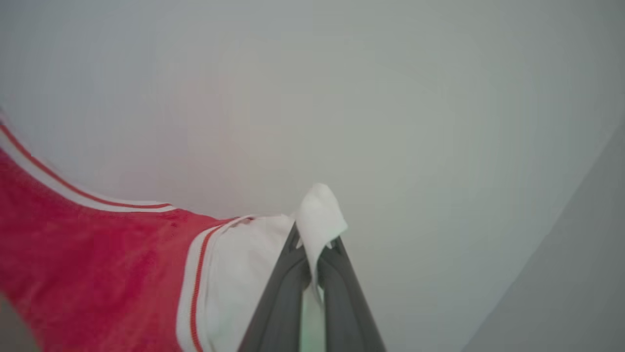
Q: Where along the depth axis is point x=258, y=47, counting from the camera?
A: Point x=258, y=47 is at a depth of 184 millimetres.
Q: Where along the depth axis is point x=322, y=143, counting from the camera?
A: Point x=322, y=143 is at a depth of 205 millimetres.
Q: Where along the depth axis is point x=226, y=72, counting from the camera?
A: Point x=226, y=72 is at a depth of 193 millimetres.
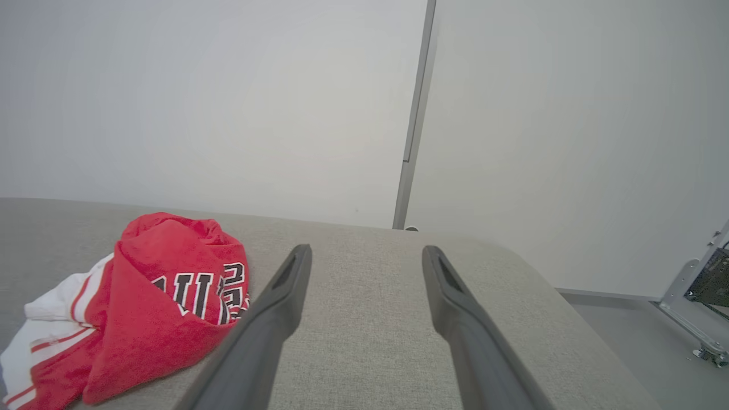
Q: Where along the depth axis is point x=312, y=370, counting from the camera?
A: Point x=312, y=370 is at a depth of 240 millimetres.
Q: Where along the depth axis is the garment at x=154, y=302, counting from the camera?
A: The garment at x=154, y=302 is at a depth of 217 millimetres.
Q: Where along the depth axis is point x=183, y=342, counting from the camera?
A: Point x=183, y=342 is at a depth of 214 millimetres.
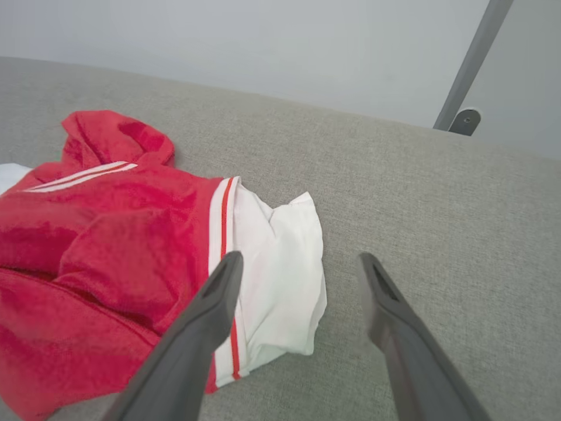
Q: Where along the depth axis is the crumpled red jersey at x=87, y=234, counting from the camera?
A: The crumpled red jersey at x=87, y=234 is at a depth of 168 millimetres.
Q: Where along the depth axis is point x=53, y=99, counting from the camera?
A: Point x=53, y=99 is at a depth of 365 millimetres.
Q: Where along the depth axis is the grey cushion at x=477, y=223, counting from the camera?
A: The grey cushion at x=477, y=223 is at a depth of 249 millimetres.
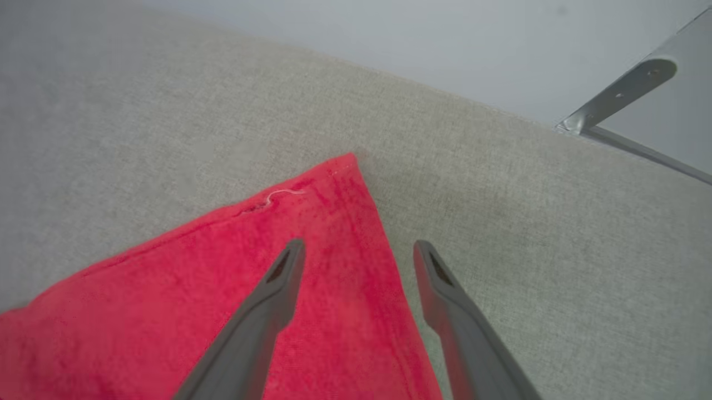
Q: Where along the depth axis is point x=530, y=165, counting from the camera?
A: Point x=530, y=165 is at a depth of 196 millimetres.
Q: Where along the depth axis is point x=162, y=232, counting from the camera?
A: Point x=162, y=232 is at a depth of 175 millimetres.
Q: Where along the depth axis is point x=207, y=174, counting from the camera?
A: Point x=207, y=174 is at a depth of 187 millimetres.
